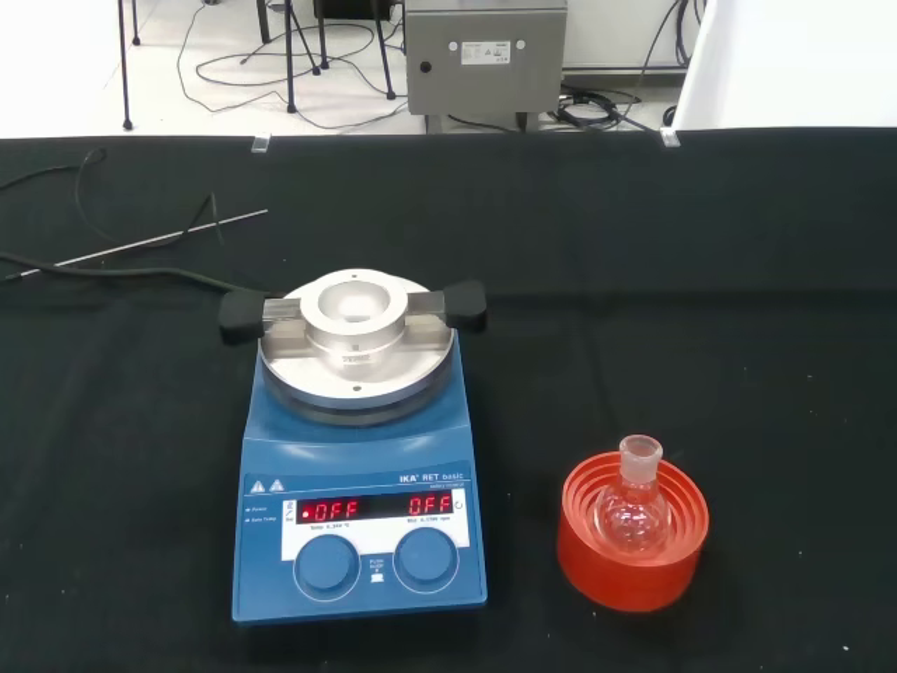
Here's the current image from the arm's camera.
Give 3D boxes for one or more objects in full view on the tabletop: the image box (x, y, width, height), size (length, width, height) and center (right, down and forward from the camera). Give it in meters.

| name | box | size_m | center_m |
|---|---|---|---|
| blue hotplate stirrer | [220, 269, 268, 355] | [0.223, 0.178, 0.118] | [-0.060, 0.072, 0.590] |

